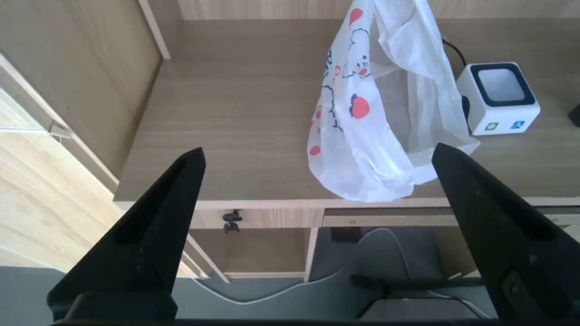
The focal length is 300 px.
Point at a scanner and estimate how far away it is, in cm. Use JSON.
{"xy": [498, 95], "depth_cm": 49.2}
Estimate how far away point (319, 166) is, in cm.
43.4
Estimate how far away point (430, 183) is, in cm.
46.8
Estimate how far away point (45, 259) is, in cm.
91.6
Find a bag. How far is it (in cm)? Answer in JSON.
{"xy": [372, 136], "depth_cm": 36.4}
